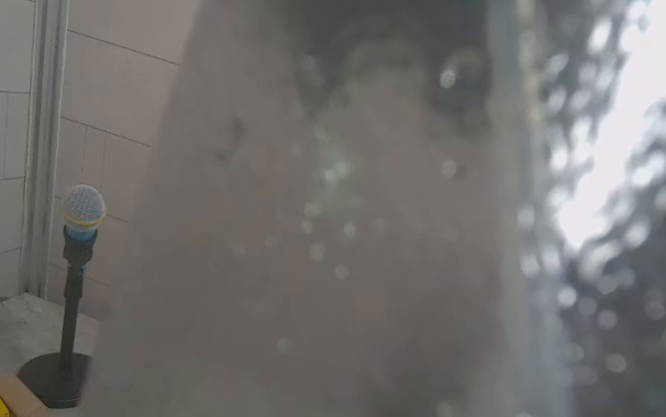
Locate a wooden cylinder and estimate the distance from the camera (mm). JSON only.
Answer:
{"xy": [20, 400], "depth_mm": 657}

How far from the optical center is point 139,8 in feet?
2.78

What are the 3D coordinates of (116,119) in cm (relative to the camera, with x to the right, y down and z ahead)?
(-35.3, -13.1, 88.7)

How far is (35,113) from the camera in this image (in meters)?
0.89

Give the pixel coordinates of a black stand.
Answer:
(74, 296)

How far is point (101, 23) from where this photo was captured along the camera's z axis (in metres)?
0.86

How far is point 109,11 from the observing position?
858mm

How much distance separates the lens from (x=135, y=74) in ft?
2.84

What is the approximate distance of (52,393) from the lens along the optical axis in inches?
27.44

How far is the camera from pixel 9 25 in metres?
0.81

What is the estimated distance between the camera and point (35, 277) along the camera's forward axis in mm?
950
